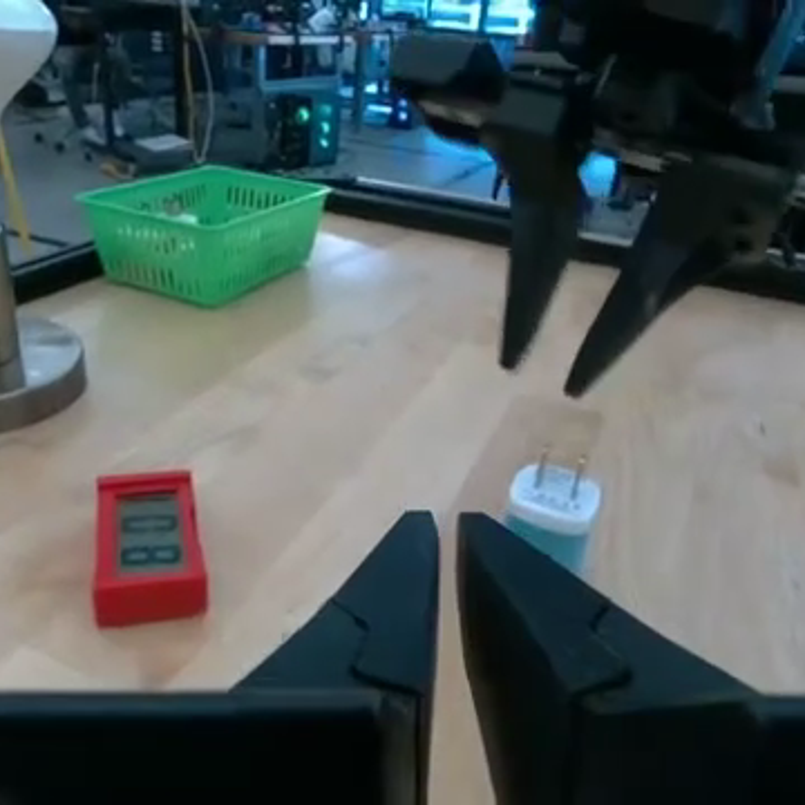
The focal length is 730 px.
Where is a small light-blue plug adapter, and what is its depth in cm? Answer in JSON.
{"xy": [555, 513], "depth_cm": 23.3}
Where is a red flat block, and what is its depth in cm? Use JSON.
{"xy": [150, 544], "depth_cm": 24.1}
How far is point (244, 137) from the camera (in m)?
4.10
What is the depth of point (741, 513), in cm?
30.6
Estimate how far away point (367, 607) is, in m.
0.07
